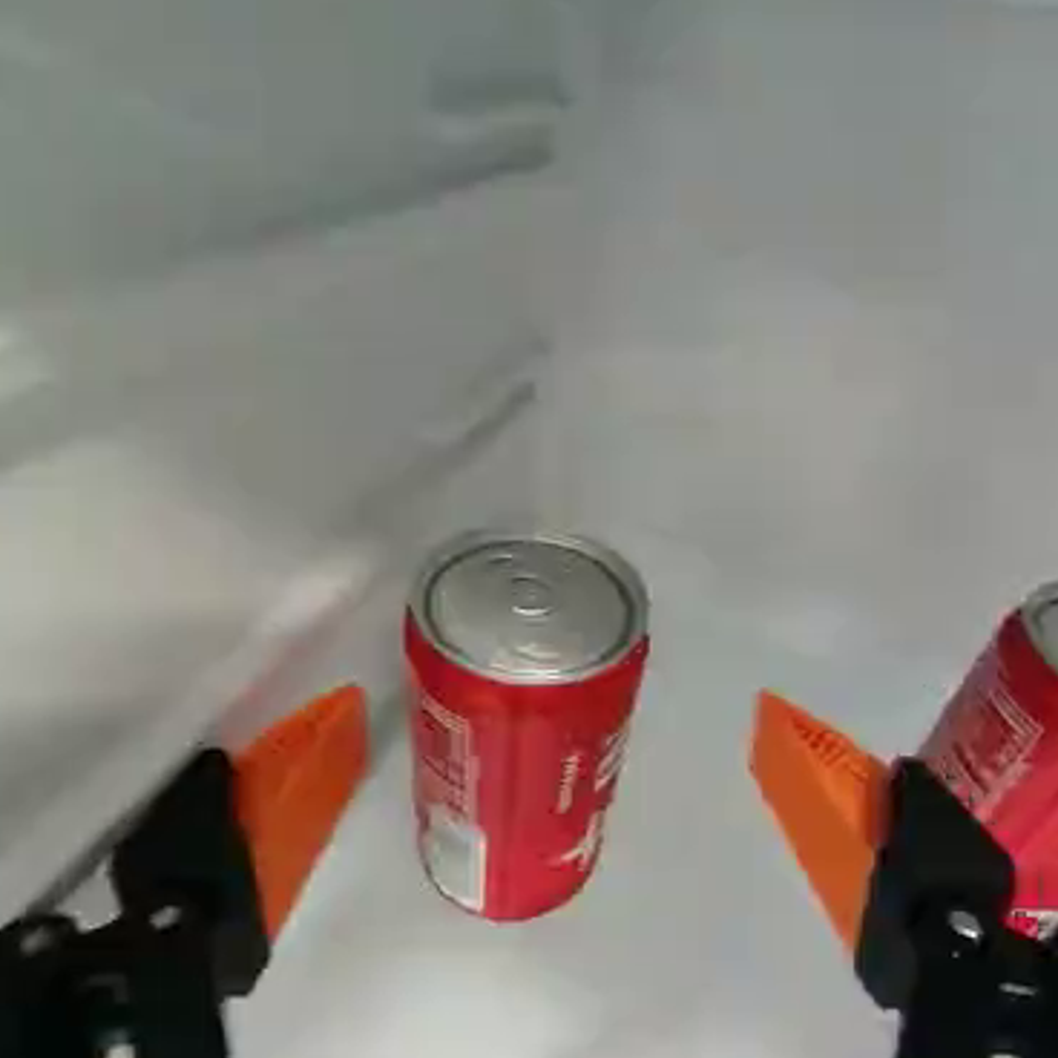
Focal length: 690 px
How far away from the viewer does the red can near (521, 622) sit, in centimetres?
It's roughly 14.8 centimetres from the lens.
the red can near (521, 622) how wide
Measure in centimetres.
Somewhere near 5.0 centimetres.
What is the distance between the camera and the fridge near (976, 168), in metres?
Around 0.234 metres.
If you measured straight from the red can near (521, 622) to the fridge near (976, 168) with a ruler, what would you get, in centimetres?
Just about 23.0 centimetres.
